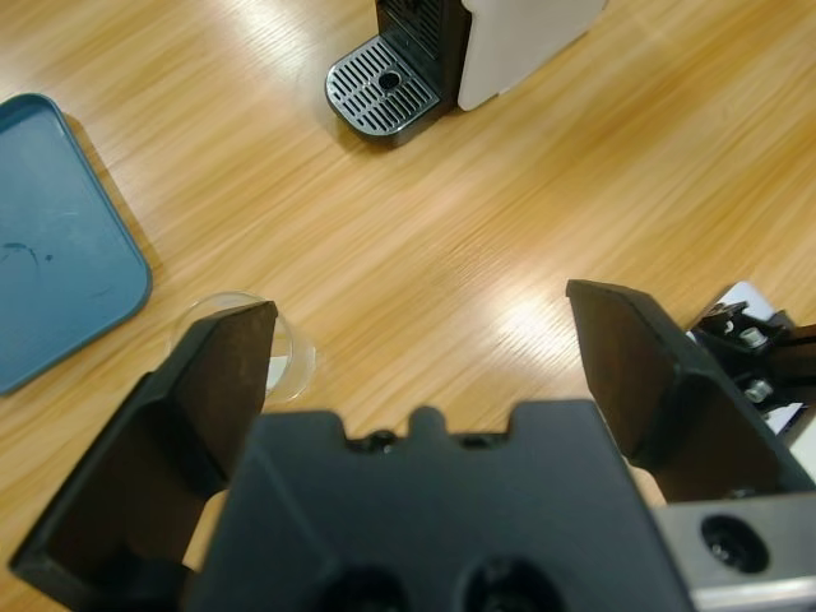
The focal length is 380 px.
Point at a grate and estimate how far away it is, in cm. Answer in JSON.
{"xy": [375, 89], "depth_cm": 31.8}
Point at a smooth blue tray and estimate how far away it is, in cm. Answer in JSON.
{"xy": [74, 273], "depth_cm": 30.3}
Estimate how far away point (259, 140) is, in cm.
33.2
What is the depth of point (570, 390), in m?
0.313
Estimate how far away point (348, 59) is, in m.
0.321
